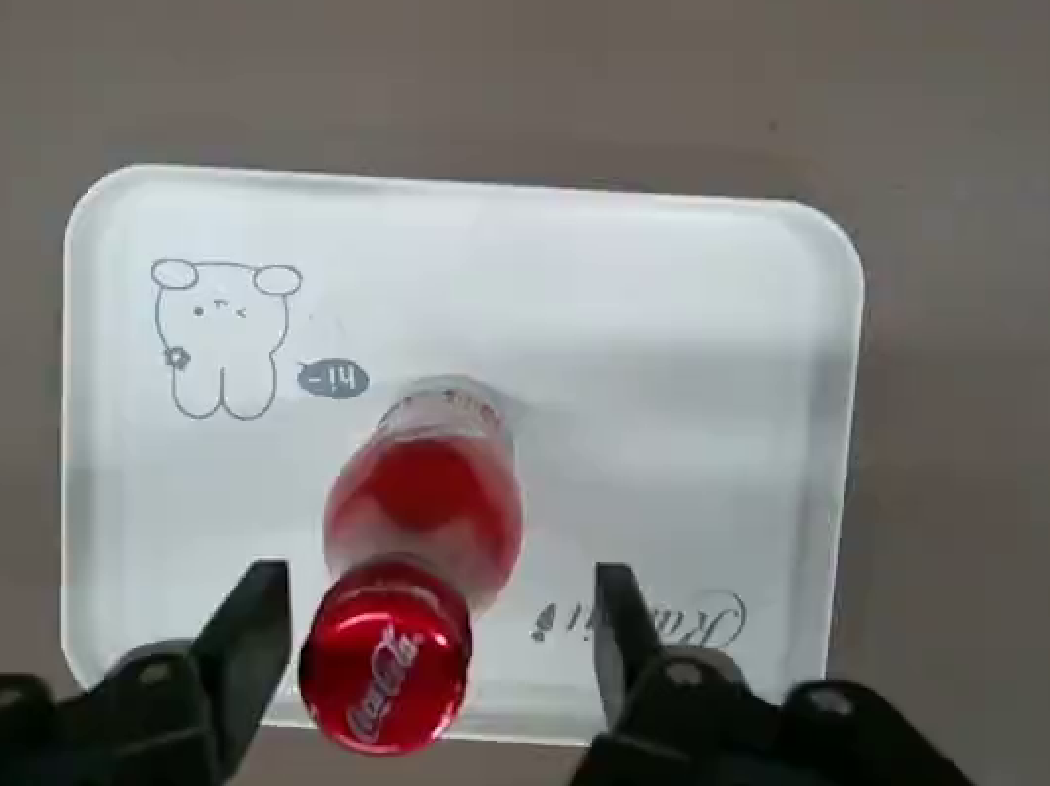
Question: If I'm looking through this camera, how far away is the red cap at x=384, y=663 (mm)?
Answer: 122

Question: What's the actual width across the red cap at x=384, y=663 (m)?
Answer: 0.027

